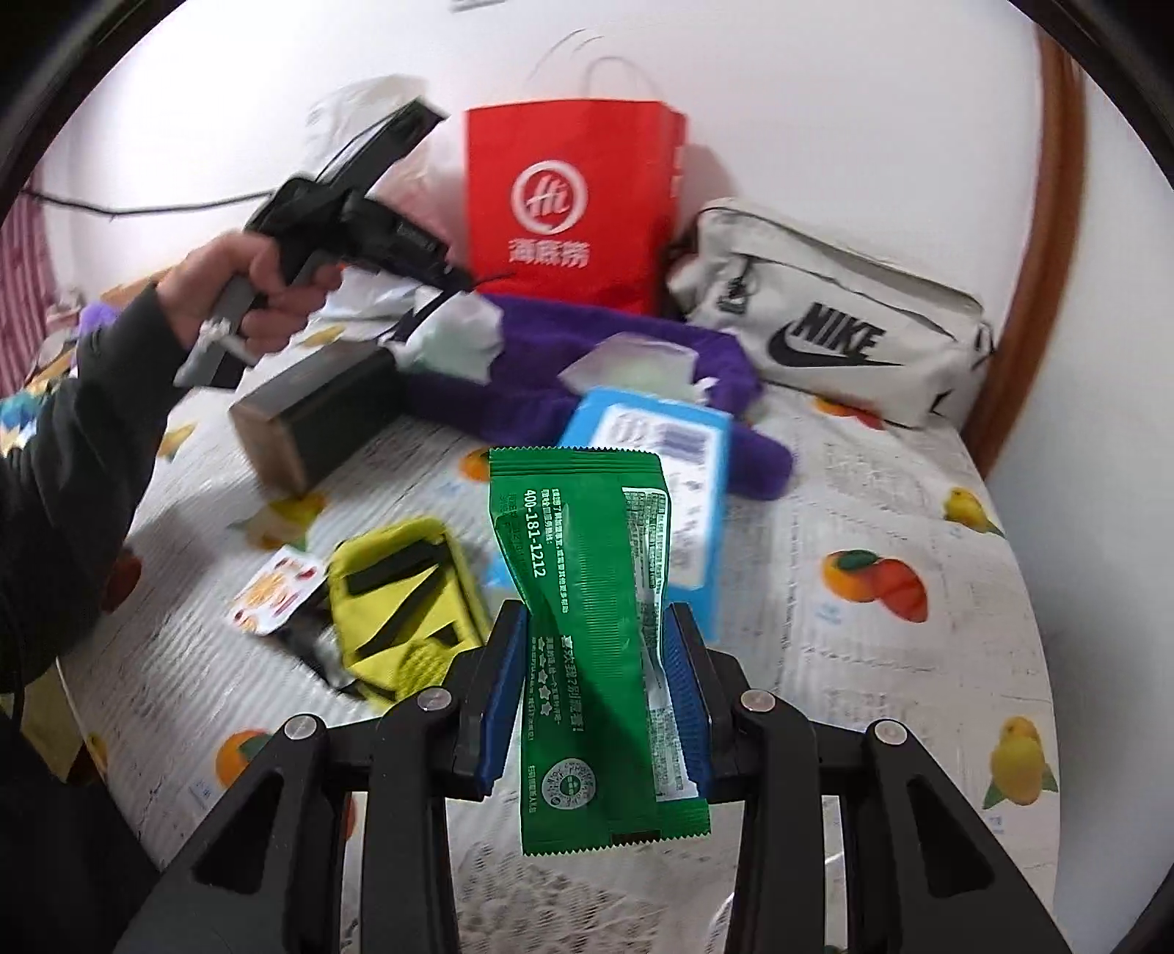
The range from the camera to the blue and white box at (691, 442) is 23.4 cm.
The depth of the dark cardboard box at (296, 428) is 24.2 cm.
